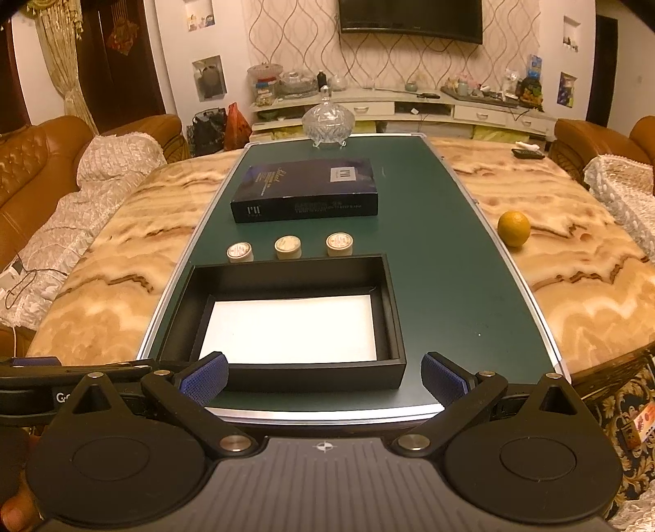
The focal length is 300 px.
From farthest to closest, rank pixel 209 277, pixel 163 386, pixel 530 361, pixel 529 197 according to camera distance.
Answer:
pixel 529 197 → pixel 209 277 → pixel 530 361 → pixel 163 386

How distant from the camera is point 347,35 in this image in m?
1.696

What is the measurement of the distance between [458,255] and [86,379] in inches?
19.18

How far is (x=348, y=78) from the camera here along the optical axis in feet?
6.377

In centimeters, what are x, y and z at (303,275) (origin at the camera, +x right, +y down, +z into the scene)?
(-2.8, -0.8, 40.5)

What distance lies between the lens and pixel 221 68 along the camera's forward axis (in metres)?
1.787

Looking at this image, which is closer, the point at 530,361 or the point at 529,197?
the point at 530,361

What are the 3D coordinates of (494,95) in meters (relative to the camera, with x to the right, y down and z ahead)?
(1.312, -1.438, 1.777)

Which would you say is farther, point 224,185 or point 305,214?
point 224,185

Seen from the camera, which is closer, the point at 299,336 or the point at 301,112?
the point at 299,336

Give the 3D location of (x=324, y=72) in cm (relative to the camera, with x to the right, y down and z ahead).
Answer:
(0.0, -156.2, 190.3)

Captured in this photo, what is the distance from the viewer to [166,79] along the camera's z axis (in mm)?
1809

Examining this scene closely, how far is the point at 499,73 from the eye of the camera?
1780 mm

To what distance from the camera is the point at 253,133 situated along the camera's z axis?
1978mm

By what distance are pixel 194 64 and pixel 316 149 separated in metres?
1.857

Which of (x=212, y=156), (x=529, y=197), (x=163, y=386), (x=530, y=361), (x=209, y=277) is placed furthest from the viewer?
(x=212, y=156)

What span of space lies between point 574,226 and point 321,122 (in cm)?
69.2

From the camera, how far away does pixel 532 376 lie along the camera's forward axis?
0.297 metres

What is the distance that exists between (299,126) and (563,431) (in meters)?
2.213

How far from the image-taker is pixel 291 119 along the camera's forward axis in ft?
6.313

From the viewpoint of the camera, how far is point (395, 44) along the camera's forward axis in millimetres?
1729

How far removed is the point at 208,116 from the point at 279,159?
1664mm

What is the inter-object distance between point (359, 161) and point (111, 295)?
572 millimetres
